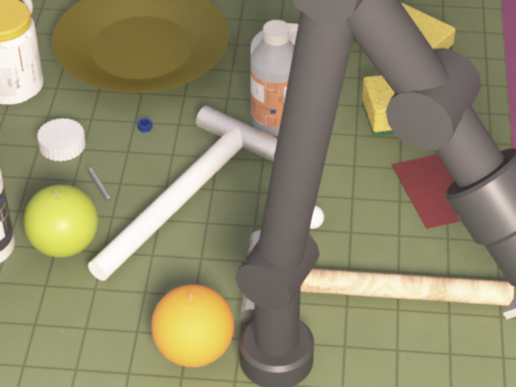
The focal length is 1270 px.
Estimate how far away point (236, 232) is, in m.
1.401
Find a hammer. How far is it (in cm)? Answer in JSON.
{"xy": [185, 185], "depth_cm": 141.8}
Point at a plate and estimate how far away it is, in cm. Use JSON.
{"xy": [139, 43], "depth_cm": 163.1}
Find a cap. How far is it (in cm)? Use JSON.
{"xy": [61, 139], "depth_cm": 148.1}
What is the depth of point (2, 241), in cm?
135.4
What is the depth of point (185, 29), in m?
1.650
